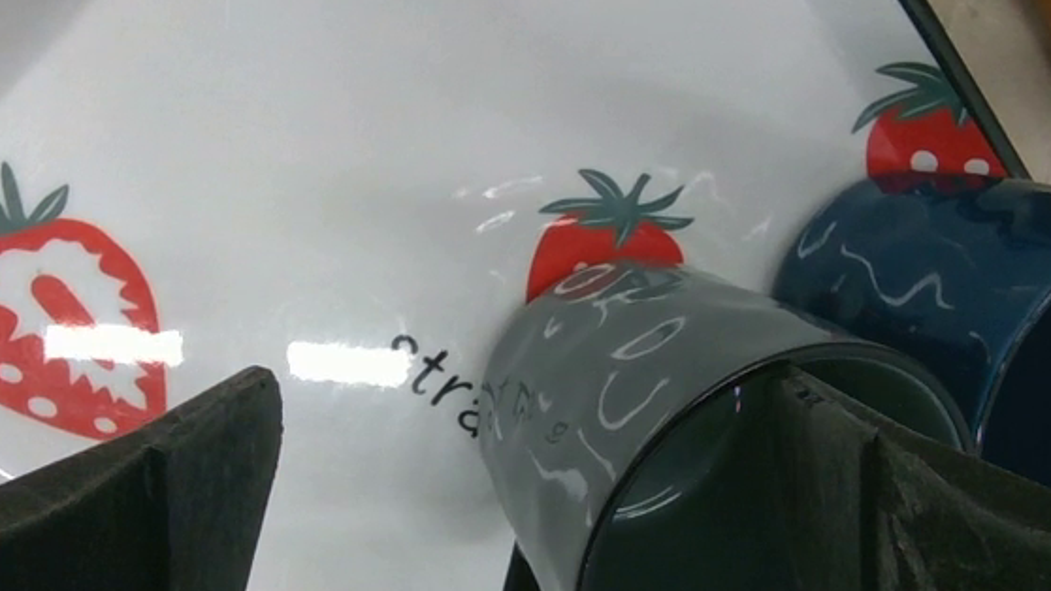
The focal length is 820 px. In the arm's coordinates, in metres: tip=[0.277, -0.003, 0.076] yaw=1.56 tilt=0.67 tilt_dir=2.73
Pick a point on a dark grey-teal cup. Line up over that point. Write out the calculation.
Dark grey-teal cup: pixel (628, 431)
Spot straight below the gripper: (445, 287)
Offset right in the picture ≈ 0.020 m
Offset up in the picture ≈ -0.010 m
Picture right, in the arm's axes = (cos(yaw), sin(yaw)) = (cos(1.56), sin(1.56)) = (0.011, 1.000)
Picture up, in the arm's axes = (-sin(yaw), cos(yaw)) = (-1.000, 0.011)
Move = offset right * picture right + offset up * picture up = 0.020 * (0.011, 1.000) + (-0.010) * (-1.000, 0.011) = (0.010, 0.020) m
Target = tip + move = (0.277, -0.003) + (0.010, 0.020) = (0.287, 0.017) m
Length of the move = sqrt(0.010^2 + 0.020^2) = 0.022 m
Lined up before the move (within 0.02 m)? 0.022 >= 0.02, so no
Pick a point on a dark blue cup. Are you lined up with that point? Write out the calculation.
Dark blue cup: pixel (1016, 268)
Spot straight below the gripper: (445, 287)
Offset right in the picture ≈ 0.108 m
Offset up in the picture ≈ 0.015 m
Picture right, in the arm's axes = (cos(yaw), sin(yaw)) = (cos(1.56), sin(1.56)) = (0.011, 1.000)
Picture up, in the arm's axes = (-sin(yaw), cos(yaw)) = (-1.000, 0.011)
Move = offset right * picture right + offset up * picture up = 0.108 * (0.011, 1.000) + 0.015 * (-1.000, 0.011) = (-0.014, 0.108) m
Target = tip + move = (0.277, -0.003) + (-0.014, 0.108) = (0.263, 0.105) m
Length of the move = sqrt((-0.014)^2 + 0.108^2) = 0.109 m
Lined up (within 0.02 m)? 0.109 >= 0.02, so no
